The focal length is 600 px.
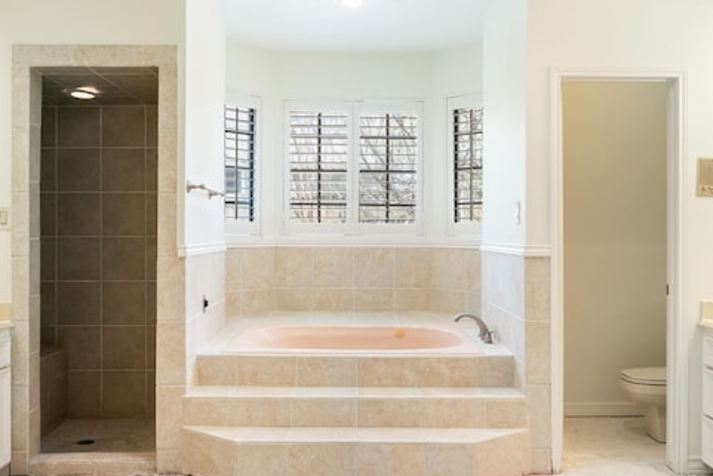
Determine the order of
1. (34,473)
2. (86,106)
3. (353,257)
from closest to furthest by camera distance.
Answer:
(34,473)
(86,106)
(353,257)

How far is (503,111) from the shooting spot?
341 centimetres

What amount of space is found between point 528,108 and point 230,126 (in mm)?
2360

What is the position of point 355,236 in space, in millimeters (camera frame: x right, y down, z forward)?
(-11, -12, 4774)

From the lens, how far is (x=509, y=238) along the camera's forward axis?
3.32 meters

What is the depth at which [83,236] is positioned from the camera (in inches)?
158

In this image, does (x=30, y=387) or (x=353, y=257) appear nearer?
(x=30, y=387)

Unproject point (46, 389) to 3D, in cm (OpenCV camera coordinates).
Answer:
(-187, 91, 362)

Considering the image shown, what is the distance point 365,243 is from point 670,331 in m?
2.29

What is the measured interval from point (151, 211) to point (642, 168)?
130 inches

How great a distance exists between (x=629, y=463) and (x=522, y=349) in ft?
2.82

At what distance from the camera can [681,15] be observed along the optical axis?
3.06 m

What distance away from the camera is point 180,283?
120 inches

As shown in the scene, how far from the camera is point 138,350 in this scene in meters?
4.02

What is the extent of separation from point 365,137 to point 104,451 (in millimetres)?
2877

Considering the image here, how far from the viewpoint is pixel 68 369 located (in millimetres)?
3976

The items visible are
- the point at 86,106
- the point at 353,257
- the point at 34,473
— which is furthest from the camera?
the point at 353,257

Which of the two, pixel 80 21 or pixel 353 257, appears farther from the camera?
pixel 353 257

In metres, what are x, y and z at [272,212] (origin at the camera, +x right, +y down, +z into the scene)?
(-0.66, -0.20, 4.73)

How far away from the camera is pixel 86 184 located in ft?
13.2

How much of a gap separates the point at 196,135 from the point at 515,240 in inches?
71.6

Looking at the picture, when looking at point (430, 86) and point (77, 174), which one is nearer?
point (77, 174)

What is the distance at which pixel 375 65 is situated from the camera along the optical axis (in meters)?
4.78
